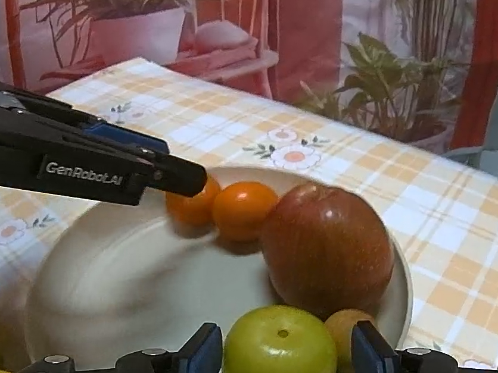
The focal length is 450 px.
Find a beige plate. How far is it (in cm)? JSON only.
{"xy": [123, 282], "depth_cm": 24.1}
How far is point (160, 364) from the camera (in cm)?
9.8
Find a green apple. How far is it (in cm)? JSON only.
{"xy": [279, 368], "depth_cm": 15.6}
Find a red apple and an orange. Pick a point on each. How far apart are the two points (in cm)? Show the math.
Red apple: pixel (325, 244), depth ~ 19.3 cm
Orange: pixel (239, 210), depth ~ 25.2 cm
Offset across the image ~ 4.7 cm
Depth offset = 25.2 - 19.3 = 5.9 cm
Straight-line distance = sqrt(offset across the image**2 + depth offset**2) = sqrt(4.7**2 + 5.9**2) = 7.5 cm
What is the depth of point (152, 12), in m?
0.573
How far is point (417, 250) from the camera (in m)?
0.268
